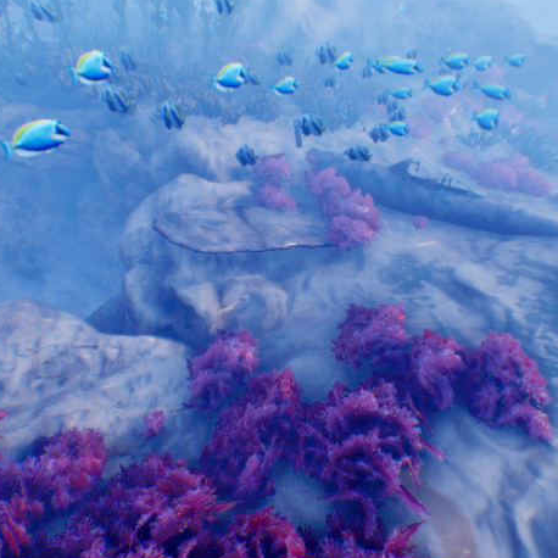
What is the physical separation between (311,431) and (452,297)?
3.68 metres

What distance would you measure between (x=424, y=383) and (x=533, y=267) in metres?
4.06

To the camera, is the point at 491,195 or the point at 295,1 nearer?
the point at 491,195

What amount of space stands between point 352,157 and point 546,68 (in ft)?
52.5

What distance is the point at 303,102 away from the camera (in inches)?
582

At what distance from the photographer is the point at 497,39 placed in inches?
705

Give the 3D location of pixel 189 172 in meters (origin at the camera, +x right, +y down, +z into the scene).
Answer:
(-2.53, -3.10, 11.39)

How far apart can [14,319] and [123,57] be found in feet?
21.6

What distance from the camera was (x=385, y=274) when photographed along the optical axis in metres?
7.99

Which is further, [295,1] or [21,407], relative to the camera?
[295,1]

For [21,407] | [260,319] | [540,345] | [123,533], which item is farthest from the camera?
[260,319]

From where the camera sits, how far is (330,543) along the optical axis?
3.82 meters

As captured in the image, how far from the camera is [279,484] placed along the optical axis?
489 cm

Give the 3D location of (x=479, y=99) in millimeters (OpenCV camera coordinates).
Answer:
(9239, -8286, 16774)

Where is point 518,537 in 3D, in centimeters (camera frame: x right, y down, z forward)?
(245, 264, 390)

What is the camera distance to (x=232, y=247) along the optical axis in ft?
24.6

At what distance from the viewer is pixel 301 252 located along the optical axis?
9.25 meters

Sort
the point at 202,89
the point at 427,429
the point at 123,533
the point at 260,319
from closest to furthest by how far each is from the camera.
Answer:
1. the point at 123,533
2. the point at 427,429
3. the point at 260,319
4. the point at 202,89

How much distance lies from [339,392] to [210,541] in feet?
7.56

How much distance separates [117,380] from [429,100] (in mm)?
16015

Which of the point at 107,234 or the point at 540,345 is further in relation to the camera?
the point at 107,234

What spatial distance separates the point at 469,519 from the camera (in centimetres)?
405

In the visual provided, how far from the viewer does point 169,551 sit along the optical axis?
418 cm
